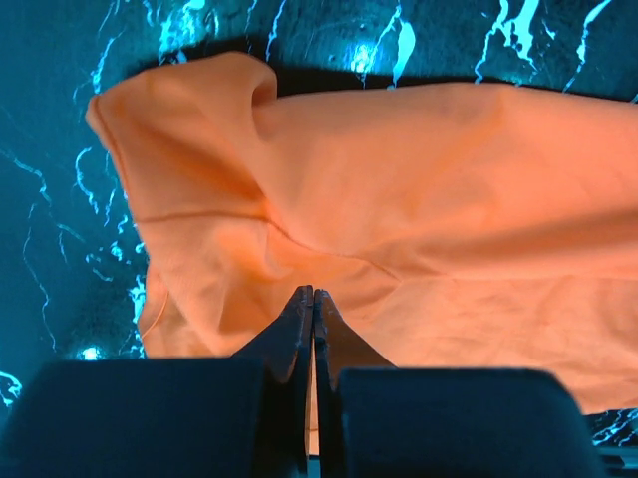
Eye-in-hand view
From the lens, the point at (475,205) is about 23.2 cm away.
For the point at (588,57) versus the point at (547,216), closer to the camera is the point at (588,57).
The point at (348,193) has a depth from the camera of 20.0 cm.
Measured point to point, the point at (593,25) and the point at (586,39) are 0.6 cm apart.
